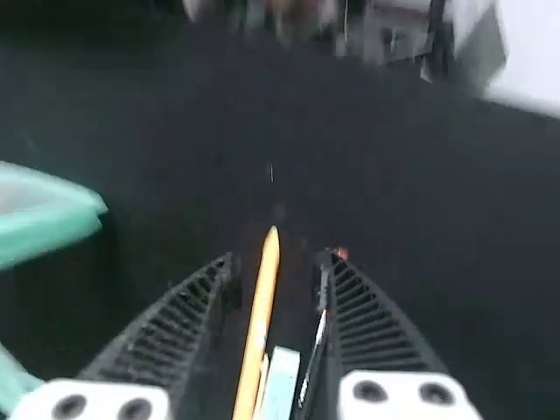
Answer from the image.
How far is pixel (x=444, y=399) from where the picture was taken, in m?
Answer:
Relative to the camera, pixel (x=444, y=399) sits at a depth of 0.075 m.
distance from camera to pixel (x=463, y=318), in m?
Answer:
Looking through the camera, pixel (x=463, y=318) is about 0.277 m away.
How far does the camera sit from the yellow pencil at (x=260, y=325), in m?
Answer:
The z-distance from the camera to the yellow pencil at (x=260, y=325) is 0.255 m.
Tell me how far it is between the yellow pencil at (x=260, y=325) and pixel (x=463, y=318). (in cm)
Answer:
The distance of the yellow pencil at (x=260, y=325) from pixel (x=463, y=318) is about 14.2 cm.
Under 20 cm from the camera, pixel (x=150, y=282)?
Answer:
No.
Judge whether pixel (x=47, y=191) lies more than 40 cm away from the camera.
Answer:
No.
